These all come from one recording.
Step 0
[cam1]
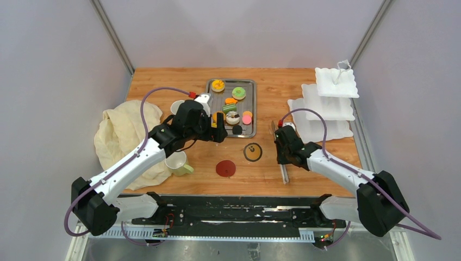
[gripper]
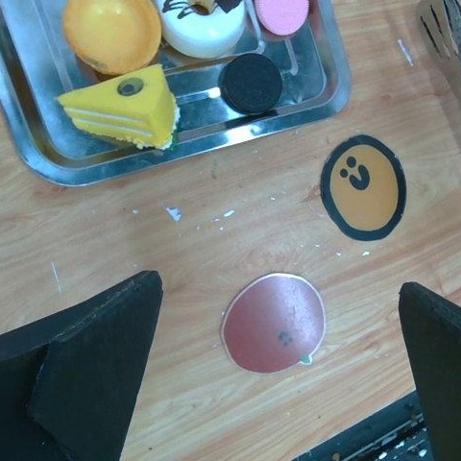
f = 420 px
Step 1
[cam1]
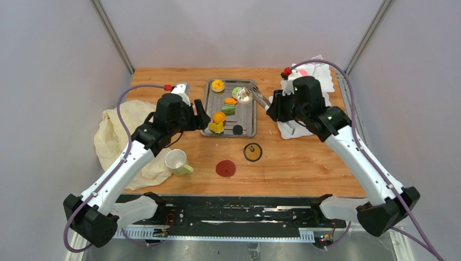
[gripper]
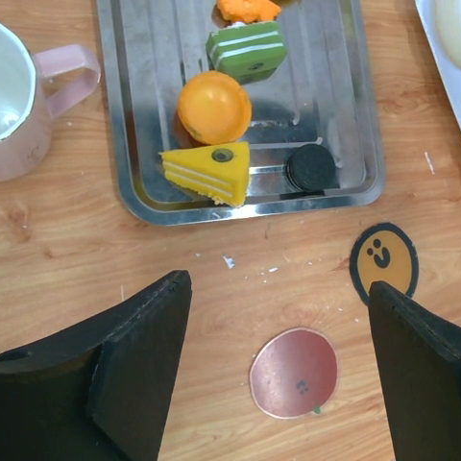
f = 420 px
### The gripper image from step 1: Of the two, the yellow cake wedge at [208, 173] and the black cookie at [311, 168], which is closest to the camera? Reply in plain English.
Measured from the camera, the closer of the yellow cake wedge at [208, 173] and the black cookie at [311, 168] is the yellow cake wedge.

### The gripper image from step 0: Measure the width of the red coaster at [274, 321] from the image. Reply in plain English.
For the red coaster at [274, 321], the width is 0.090 m.

